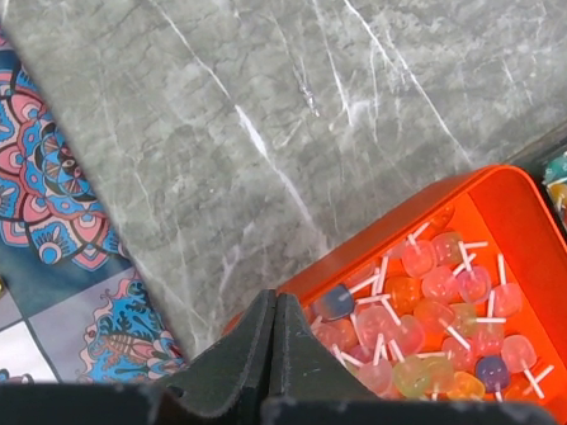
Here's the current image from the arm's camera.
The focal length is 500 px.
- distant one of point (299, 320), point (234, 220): Point (234, 220).
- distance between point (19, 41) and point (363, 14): 7.5 in.
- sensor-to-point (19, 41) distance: 10.1 in.
